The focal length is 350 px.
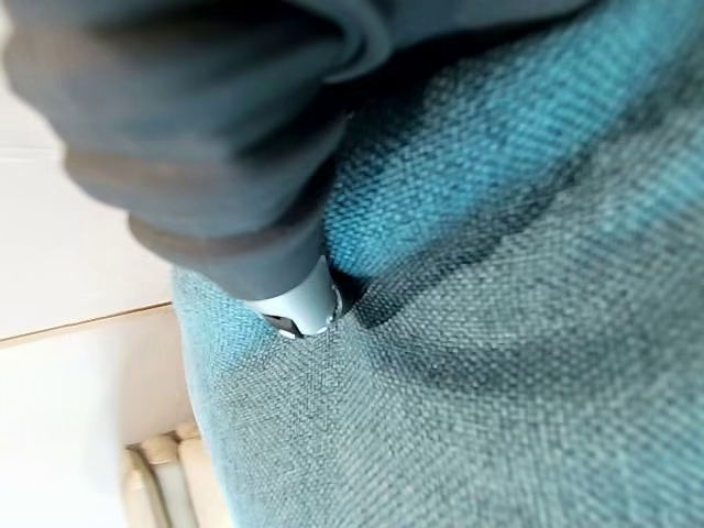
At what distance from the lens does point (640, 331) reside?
6.3 cm

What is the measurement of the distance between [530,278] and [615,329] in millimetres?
17

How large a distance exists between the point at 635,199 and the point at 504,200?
0.02 metres

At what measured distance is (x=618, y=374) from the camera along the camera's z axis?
65 mm

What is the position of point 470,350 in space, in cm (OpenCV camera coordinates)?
(3.2, 1.7, 8.3)

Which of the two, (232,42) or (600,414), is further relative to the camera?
(600,414)

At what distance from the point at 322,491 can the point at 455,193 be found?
9.6 centimetres

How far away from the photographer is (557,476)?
7.0 centimetres

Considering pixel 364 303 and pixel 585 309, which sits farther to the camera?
pixel 364 303

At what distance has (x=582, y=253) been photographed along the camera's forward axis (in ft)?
0.22

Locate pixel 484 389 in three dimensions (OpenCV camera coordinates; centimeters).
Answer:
(3.4, 2.5, 8.0)

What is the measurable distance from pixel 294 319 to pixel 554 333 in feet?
0.21

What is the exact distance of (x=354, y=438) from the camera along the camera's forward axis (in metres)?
0.10

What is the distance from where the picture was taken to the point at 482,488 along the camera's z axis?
3.07 inches

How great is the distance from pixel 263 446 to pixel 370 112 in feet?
0.39

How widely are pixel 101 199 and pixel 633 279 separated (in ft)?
0.32

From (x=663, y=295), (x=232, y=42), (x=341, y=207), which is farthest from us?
(x=341, y=207)

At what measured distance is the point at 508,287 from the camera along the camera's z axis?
76mm

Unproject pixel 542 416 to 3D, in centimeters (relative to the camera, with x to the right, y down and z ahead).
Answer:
(4.3, 2.8, 7.3)

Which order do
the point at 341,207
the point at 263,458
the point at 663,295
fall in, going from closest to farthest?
the point at 663,295 < the point at 341,207 < the point at 263,458

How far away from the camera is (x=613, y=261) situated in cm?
6.6

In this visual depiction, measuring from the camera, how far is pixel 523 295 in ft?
0.24

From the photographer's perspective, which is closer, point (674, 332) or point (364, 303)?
point (674, 332)
